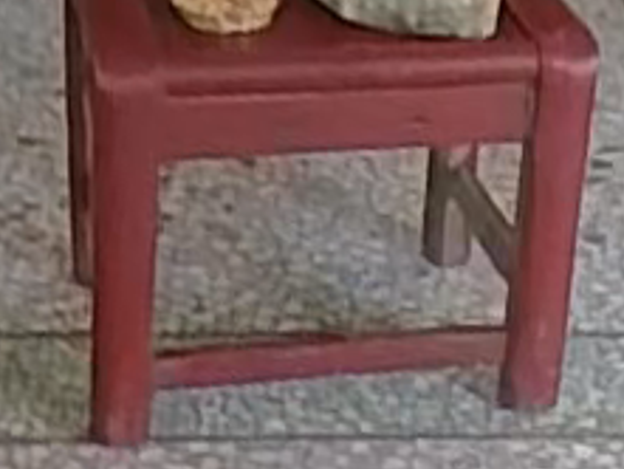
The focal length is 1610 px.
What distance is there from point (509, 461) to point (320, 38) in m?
0.361

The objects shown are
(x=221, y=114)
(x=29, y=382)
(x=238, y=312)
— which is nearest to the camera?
(x=221, y=114)

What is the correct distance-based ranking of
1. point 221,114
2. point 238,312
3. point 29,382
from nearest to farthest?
point 221,114 → point 29,382 → point 238,312

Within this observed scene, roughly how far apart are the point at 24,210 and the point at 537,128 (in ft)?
1.816

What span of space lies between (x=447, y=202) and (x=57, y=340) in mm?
358

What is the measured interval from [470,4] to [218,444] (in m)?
0.393

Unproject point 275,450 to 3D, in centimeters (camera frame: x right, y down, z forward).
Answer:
(-2.8, 16.8, 125.8)

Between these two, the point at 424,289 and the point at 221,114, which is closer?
the point at 221,114

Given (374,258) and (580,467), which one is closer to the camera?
(580,467)

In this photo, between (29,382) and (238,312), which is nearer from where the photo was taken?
(29,382)

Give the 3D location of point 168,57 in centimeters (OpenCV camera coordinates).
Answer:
(-10.3, -12.7, 116.0)

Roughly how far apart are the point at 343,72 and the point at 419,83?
0.184ft

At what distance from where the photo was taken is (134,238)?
116.9cm

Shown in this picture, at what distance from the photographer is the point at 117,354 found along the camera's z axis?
47.73 inches

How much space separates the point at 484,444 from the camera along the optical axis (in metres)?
1.274

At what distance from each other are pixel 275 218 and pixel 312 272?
3.76 inches

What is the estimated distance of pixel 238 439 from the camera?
1267 millimetres

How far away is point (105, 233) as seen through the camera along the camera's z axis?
1.215m

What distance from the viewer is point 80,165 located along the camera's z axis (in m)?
1.354

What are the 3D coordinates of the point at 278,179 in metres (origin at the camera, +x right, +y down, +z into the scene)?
(-0.034, -0.056, 1.627)

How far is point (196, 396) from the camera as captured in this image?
128.4cm

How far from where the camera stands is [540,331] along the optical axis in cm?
127.5

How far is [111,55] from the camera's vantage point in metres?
1.130
